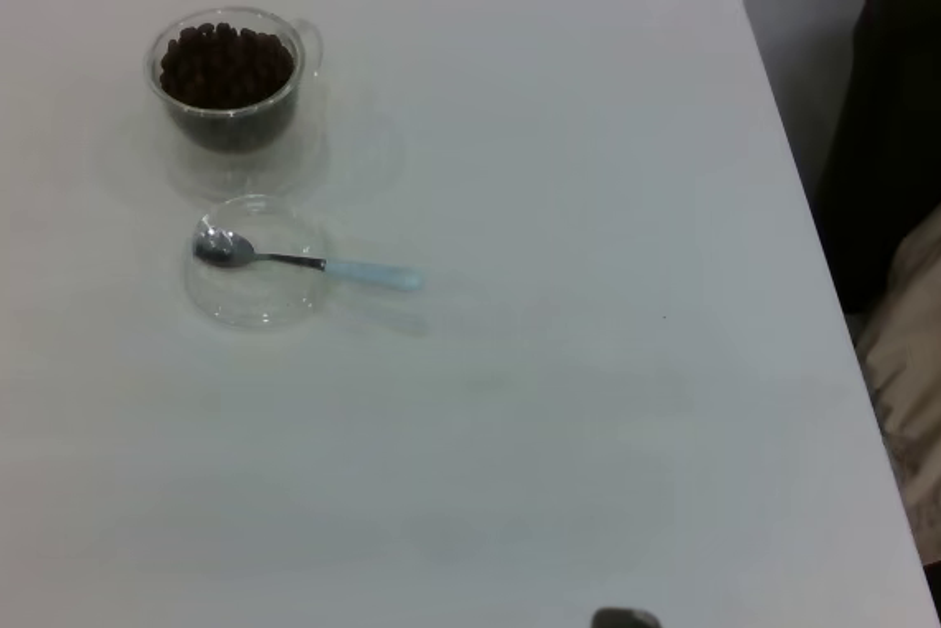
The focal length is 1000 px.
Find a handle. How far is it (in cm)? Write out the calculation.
Pixel: (401, 279)
Opposite edges: (325, 266), (422, 282)
Size in pixels = √((422 − 325)² + (282 − 266)²) = 98 px
Actual size ≈ 5.7 cm
Distance = focal length × actual size ÷ size in pixels = 1000 × 5.7 ÷ 98 = 58.2 cm
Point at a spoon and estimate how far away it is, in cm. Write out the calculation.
Pixel: (221, 248)
Opposite edges: (193, 242), (415, 289)
Size in pixels = √((415 − 193)² + (289 − 242)²) = 227 px
Actual size ≈ 13.0 cm
Distance = focal length × actual size ÷ size in pixels = 1000 × 13.0 ÷ 227 = 57.3 cm
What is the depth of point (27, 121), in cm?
62.4
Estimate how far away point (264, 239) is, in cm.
58.3
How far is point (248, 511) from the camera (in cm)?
49.7
